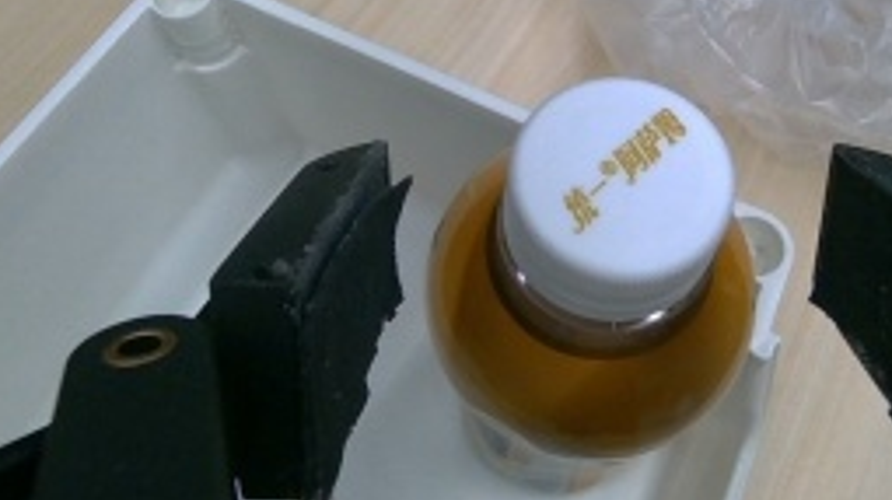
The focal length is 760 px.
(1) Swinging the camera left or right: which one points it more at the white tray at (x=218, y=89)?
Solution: Left.
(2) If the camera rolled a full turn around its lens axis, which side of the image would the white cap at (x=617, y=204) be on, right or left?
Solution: Right.
